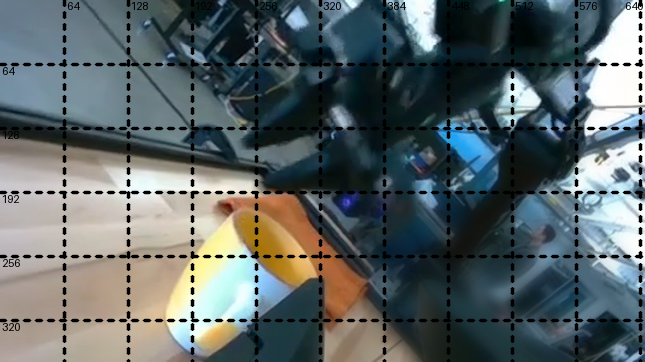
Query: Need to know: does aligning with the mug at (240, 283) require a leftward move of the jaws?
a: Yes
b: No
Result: a
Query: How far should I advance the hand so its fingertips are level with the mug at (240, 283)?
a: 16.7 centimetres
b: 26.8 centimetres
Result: a
